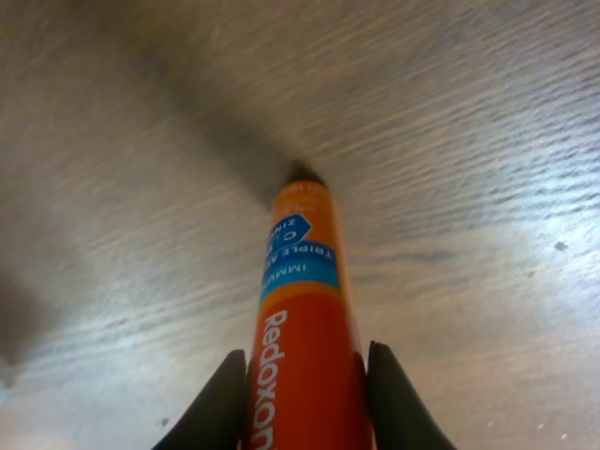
Question: Estimate how far from the lens the point at (29, 129) is. Measure in meters. Tell me briefly.
Answer: It's 0.167 m away.

Question: How far off is the point at (104, 100) from whoever took this picture? Measure in meters. Tell me briefly.
Answer: I'd say 0.157 m.

Question: Give me the depth of the point at (575, 63). Measure in meters. Tell me briefly.
Answer: The depth is 0.137 m.

Question: Work out how far the point at (278, 146) is from the camera's viewpoint. Measure in meters. Tell me briefly.
Answer: Close to 0.162 m.

Question: the point at (135, 250) vs the point at (163, 125), which is further away
Tell me briefly.
Answer: The point at (135, 250) is the more distant one.

Question: the point at (426, 128) further than 0.1 m from cam
Reply YES or NO.
Answer: YES.

